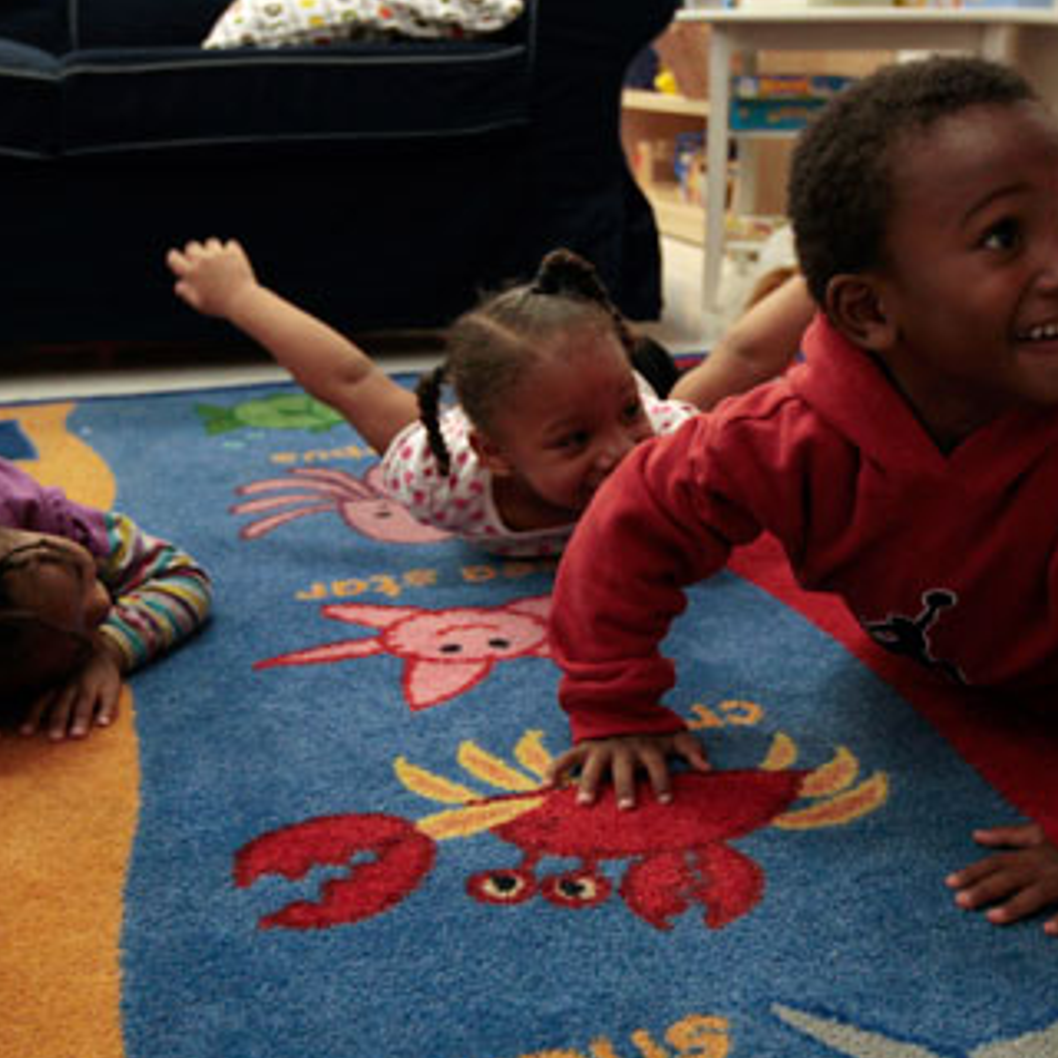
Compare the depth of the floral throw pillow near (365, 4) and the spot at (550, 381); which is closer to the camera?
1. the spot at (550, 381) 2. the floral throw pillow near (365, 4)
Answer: 1
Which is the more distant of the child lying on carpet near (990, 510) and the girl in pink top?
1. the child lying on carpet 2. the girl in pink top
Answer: 2
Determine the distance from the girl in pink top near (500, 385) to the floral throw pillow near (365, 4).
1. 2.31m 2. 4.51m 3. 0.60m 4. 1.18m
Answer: 4
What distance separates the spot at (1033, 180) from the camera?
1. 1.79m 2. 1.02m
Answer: 2
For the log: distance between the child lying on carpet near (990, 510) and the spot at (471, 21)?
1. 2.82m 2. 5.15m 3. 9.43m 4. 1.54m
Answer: 4
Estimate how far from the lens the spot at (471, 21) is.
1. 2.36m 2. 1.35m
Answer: 1
